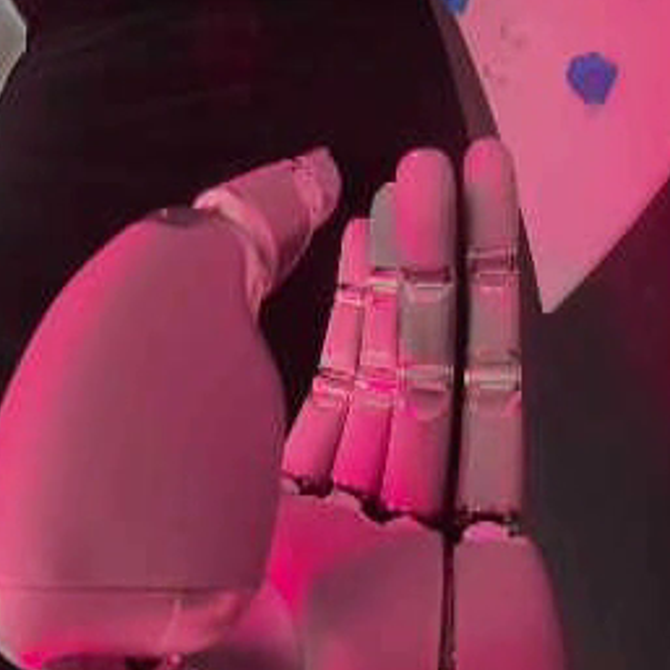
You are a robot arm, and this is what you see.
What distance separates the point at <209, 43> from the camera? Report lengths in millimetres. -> 925 mm
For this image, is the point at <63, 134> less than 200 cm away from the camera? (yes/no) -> yes
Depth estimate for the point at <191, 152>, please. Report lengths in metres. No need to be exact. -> 0.83 m
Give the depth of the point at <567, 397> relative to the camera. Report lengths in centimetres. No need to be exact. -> 23 cm
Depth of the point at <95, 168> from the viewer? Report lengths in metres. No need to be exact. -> 0.83 m
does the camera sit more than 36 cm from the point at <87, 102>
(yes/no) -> yes
